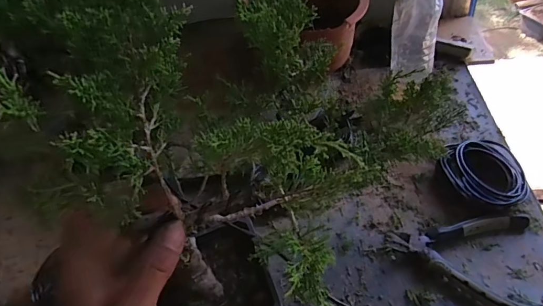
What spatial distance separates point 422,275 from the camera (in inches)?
15.92

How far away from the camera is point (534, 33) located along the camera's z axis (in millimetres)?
1894

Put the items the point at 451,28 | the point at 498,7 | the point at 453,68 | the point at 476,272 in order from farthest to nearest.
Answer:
1. the point at 498,7
2. the point at 451,28
3. the point at 453,68
4. the point at 476,272

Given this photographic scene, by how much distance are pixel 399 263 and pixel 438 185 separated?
11.5 centimetres

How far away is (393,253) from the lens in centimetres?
43.0

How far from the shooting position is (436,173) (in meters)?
0.471

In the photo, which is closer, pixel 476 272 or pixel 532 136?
pixel 476 272

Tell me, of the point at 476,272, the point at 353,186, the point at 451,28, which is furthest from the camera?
the point at 451,28

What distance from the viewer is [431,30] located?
484 millimetres

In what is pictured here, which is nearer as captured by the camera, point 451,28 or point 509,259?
point 509,259

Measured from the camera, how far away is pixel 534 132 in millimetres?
1422

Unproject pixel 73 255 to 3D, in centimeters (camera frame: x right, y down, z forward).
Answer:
(-13.0, 6.9, 28.1)

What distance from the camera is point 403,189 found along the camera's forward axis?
48.5 cm

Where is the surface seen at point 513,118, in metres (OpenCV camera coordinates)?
(1.005, -0.142, 1.531)

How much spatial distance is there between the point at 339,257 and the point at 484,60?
451 millimetres

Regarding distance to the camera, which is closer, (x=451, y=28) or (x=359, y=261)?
(x=359, y=261)

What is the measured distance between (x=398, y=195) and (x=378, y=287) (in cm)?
12.4

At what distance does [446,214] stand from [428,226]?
0.030 m

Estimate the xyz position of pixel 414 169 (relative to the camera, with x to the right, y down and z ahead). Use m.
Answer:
(0.188, 0.022, 0.497)

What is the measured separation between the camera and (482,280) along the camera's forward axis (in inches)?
15.36

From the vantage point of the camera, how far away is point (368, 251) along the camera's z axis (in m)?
0.436

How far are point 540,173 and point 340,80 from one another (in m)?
1.199

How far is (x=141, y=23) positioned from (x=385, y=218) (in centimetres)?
34.7
